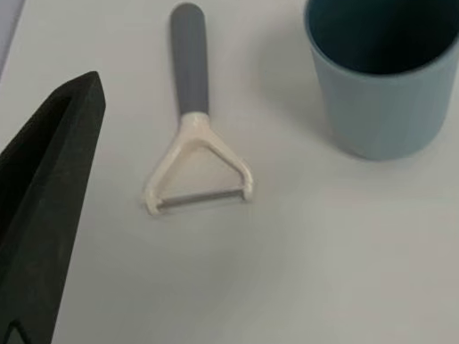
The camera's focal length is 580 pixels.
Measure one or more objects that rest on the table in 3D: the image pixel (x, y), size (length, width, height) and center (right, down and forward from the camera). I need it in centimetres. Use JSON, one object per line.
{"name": "vegetable peeler", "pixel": [187, 20], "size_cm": [13.2, 6.2, 2.2], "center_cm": [-1.7, -4.3, 36.3]}

